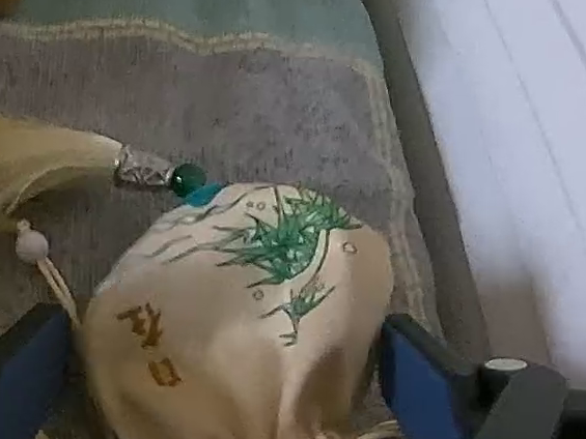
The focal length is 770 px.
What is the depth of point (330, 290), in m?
0.13
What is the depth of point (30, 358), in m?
0.11
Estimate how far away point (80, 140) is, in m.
0.18
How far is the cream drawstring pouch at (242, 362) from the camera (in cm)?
13.7
